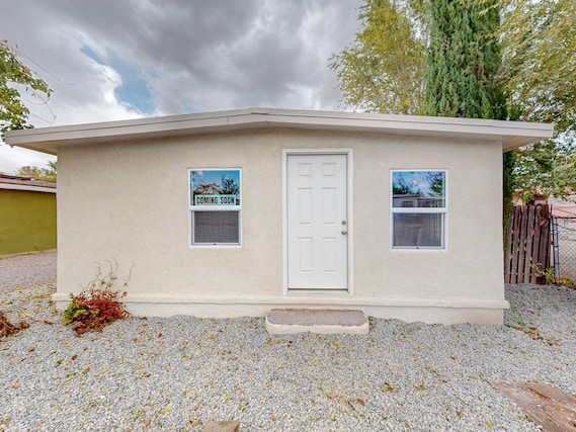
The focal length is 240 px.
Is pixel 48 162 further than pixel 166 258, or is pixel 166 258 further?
pixel 48 162

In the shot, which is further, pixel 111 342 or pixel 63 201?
pixel 63 201

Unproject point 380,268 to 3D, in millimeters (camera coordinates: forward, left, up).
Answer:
(3345, -1275, -724)

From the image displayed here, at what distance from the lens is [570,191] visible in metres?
5.06

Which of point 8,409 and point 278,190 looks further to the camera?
point 278,190

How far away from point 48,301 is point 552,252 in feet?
30.0

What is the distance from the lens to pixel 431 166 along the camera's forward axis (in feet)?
10.7

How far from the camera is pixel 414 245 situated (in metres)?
3.35

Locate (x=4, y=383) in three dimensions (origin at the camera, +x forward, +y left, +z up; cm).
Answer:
(224, 254, -151)

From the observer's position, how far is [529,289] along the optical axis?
4.32 m

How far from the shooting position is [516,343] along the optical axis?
2.82 metres

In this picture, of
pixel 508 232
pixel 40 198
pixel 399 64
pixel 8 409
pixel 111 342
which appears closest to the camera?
pixel 8 409

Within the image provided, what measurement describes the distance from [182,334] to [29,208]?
372 inches

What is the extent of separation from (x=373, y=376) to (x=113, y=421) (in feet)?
7.02

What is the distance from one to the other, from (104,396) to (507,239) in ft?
21.1

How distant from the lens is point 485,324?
323cm

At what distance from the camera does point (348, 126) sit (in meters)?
3.09

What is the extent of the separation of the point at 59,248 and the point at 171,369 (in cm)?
273

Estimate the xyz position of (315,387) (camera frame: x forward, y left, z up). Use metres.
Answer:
(2.14, -0.24, -1.51)

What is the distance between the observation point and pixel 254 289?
3.46 meters

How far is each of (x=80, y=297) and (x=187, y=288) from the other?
1441mm

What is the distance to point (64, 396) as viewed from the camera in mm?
2094

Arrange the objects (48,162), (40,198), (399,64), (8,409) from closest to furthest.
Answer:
(8,409)
(399,64)
(40,198)
(48,162)
